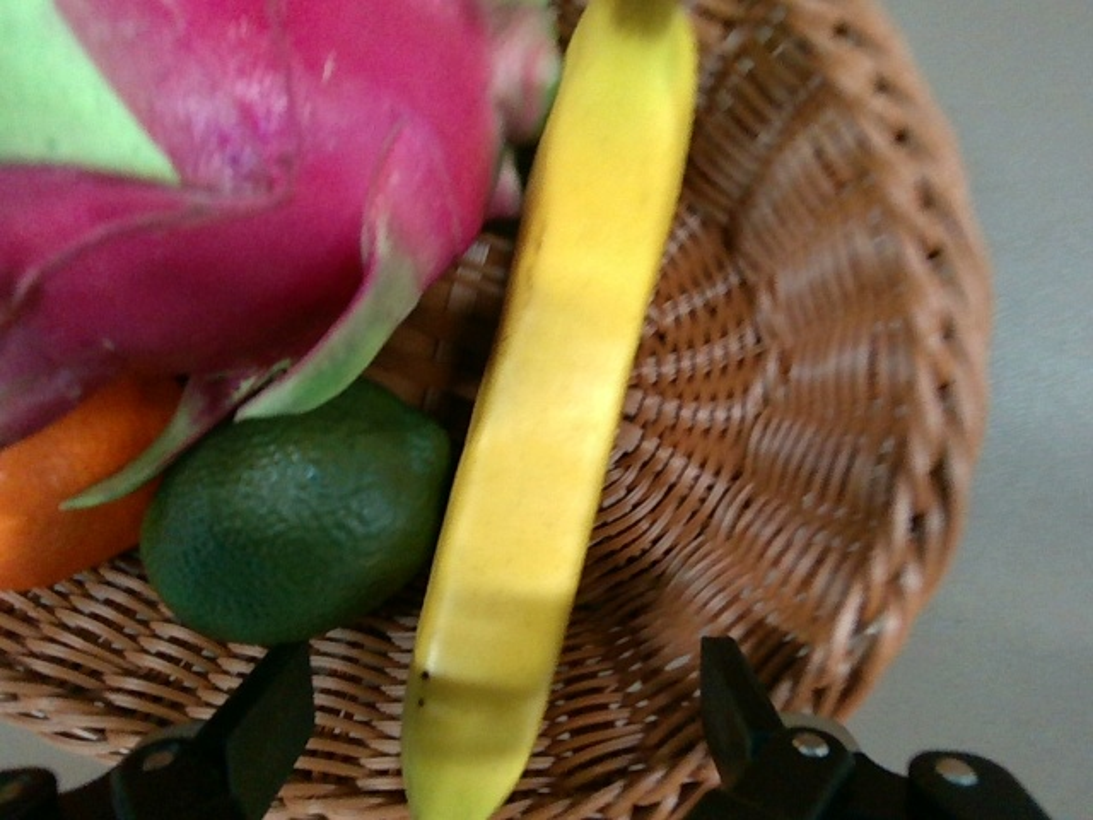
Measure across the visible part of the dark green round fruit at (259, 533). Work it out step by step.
Real size ≈ 8.1 cm
Opposite edges: (146, 571), (451, 471)
Size in pixels = √((451 − 146)² + (571 − 471)²) = 321 px
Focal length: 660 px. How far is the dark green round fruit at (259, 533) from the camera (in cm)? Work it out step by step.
Depth = focal length × real size ÷ size in pixels = 660 × 8.1 ÷ 321 = 16.7 cm
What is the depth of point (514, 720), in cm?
15.1
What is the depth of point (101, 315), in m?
0.124
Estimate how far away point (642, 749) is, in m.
0.160
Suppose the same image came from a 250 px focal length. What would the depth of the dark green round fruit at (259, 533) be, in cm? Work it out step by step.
Depth = focal length × real size ÷ size in pixels = 250 × 8.1 ÷ 321 = 6.3 cm
